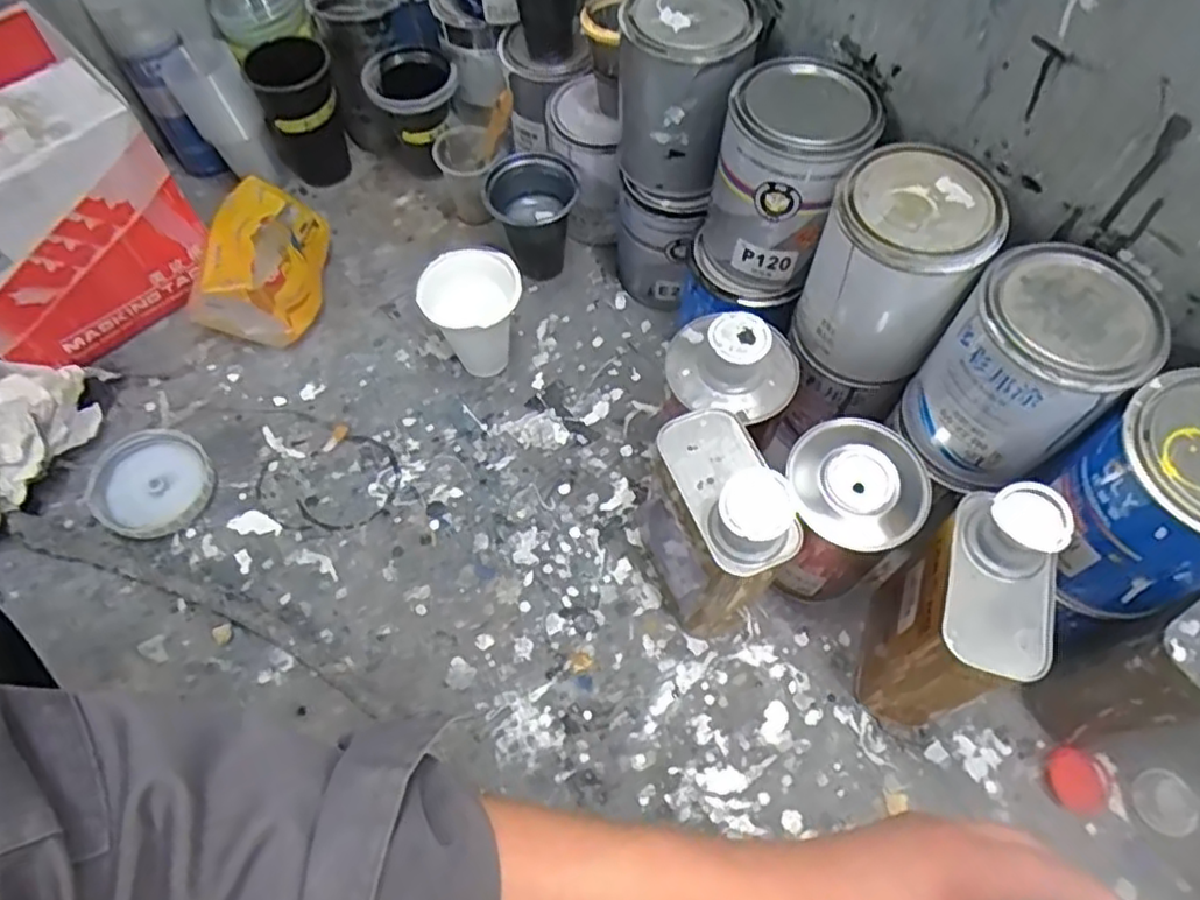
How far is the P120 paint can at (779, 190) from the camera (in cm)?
58.5
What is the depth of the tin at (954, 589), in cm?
52.3
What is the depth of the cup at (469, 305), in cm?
70.0
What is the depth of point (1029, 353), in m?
0.446
